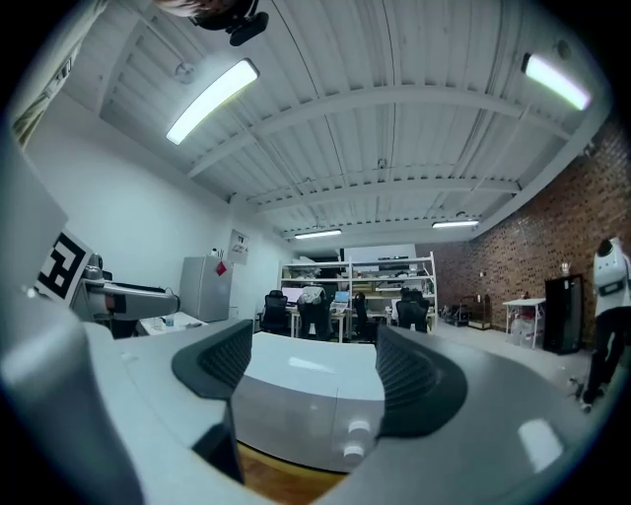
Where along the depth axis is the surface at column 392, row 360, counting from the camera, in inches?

Looks like 2.5 inches.

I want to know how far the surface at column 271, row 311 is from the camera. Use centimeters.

The surface at column 271, row 311 sits about 259.5 centimeters away.

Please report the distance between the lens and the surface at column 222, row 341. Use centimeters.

Its depth is about 5.9 centimeters.

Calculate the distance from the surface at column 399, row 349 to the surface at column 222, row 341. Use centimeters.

The distance is about 8.9 centimeters.

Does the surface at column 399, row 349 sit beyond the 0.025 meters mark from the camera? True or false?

True.

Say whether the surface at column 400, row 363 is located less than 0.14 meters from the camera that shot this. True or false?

True.

